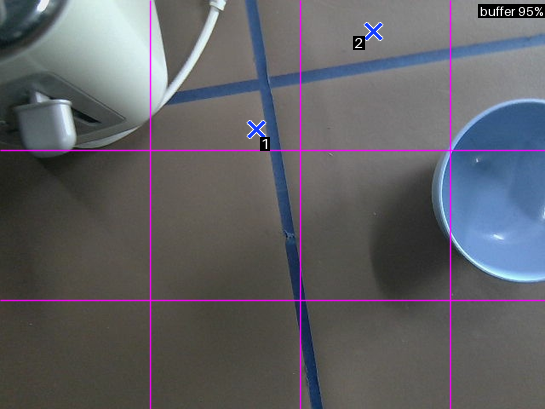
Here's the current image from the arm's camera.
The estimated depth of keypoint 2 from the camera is 37 centimetres.
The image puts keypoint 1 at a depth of 37 centimetres.
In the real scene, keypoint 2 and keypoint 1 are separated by 14 centimetres, point to point.
